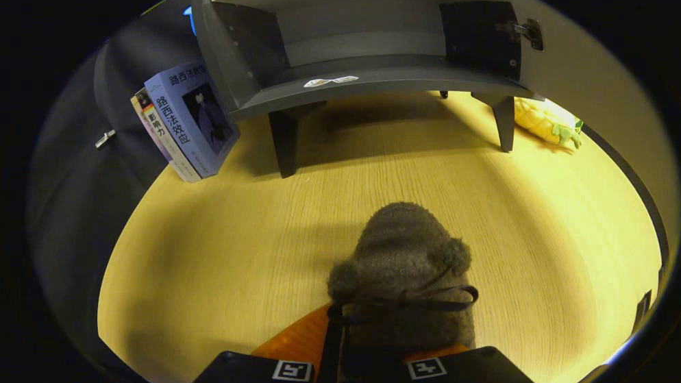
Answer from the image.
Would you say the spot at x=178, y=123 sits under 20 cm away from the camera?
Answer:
no
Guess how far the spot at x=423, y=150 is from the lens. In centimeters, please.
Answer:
30.1 cm
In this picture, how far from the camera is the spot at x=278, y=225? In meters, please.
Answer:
0.243 m
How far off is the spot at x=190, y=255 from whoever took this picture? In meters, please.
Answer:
0.229 m
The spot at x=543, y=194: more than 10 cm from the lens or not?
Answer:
yes
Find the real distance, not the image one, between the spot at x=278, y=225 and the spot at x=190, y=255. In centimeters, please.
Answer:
13.3 cm
